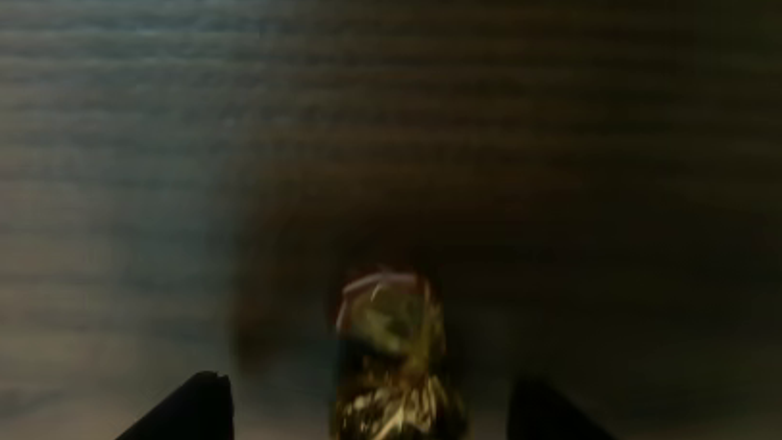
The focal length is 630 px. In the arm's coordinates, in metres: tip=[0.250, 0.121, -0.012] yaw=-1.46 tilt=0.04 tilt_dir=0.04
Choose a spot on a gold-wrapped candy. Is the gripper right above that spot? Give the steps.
Gold-wrapped candy: at (389, 392)
Spot straight below the gripper: (381, 377)
Gap right in the picture ≈ 0.001 m
Gap up in the picture ≈ 0.004 m
Picture right, in the arm's axes = (cos(yaw), sin(yaw)) = (cos(-1.46), sin(-1.46)) = (0.111, -0.994)
Picture up, in the arm's axes = (-sin(yaw), cos(yaw)) = (0.994, 0.111)
Move = gap right × picture right + gap up × picture up = 0.001 × (0.111, -0.994) + 0.004 × (0.994, 0.111) = (0.004, -0.001) m
New position = tip + move = (0.250, 0.121) + (0.004, -0.001) = (0.254, 0.120) m
Length of the move = √(0.004² + (-0.001)²) = 0.004 m
Lined up (within 0.02 m)? 0.004 < 0.02, so yes
